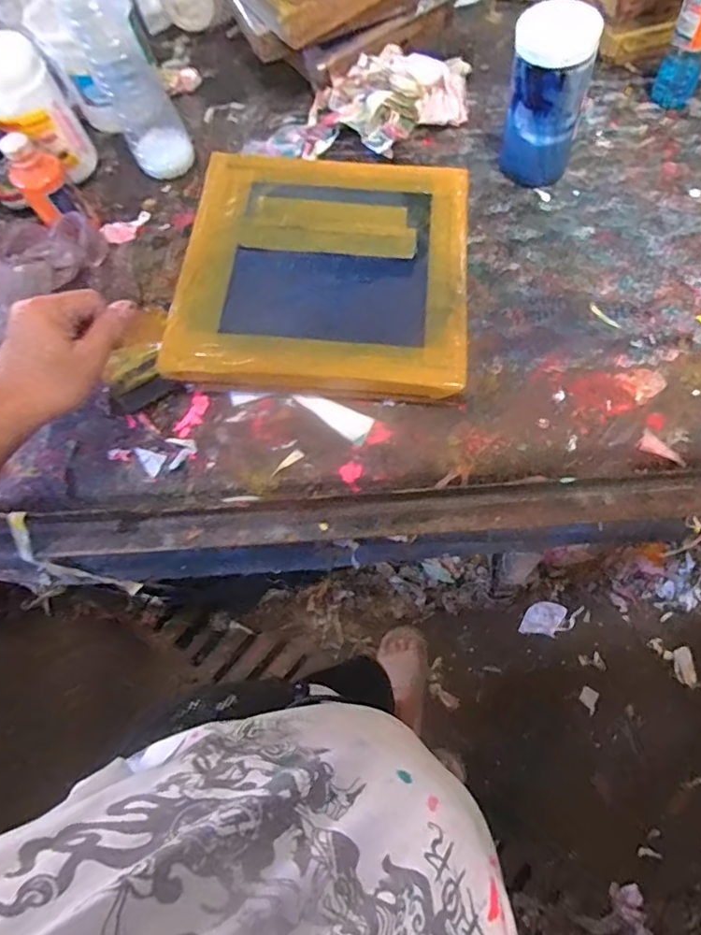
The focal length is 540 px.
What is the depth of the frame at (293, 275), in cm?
65.0
